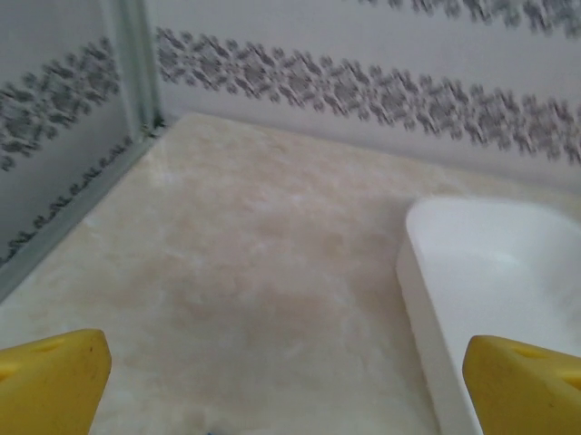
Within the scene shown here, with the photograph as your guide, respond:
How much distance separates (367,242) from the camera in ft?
1.177

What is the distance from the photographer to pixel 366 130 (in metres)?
0.475

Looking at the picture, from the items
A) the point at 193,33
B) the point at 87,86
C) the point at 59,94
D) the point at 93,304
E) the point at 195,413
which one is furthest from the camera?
the point at 193,33

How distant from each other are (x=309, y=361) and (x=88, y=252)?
21.7cm

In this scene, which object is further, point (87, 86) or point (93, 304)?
point (87, 86)

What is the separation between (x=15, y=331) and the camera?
0.263 metres

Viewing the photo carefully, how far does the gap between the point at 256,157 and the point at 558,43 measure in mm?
342

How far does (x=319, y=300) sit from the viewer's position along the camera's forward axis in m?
0.305

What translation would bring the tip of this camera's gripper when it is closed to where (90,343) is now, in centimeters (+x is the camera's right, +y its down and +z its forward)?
(-4.8, -0.4, -0.8)

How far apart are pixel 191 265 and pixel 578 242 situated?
0.336 m

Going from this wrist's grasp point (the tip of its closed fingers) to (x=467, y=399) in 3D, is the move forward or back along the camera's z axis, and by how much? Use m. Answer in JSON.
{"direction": "forward", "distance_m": 0.098}

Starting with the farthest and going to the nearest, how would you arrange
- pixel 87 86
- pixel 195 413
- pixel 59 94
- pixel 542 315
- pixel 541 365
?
pixel 87 86 → pixel 59 94 → pixel 542 315 → pixel 195 413 → pixel 541 365

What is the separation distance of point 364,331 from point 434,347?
6.4 centimetres

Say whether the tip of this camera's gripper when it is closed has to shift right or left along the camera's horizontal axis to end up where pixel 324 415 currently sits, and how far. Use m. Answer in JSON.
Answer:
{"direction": "right", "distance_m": 0.026}

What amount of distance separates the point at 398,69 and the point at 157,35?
305mm

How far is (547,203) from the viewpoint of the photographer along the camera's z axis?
433 mm

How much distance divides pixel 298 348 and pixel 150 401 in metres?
0.109

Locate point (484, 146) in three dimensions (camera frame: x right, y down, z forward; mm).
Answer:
(253, -94, 449)

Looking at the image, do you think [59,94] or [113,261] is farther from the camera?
[59,94]

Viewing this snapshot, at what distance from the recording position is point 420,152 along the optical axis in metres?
0.477

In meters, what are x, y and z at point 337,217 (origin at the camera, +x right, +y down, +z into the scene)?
(0.056, -0.003, 0.381)

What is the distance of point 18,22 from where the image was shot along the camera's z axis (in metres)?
0.313

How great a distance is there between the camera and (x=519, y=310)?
309mm

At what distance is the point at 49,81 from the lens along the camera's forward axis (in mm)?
357

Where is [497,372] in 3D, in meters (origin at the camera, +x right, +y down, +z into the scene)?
(0.049, 0.035, 0.081)

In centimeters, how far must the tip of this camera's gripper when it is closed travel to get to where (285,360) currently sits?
18.5

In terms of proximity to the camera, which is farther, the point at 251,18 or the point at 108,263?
the point at 251,18
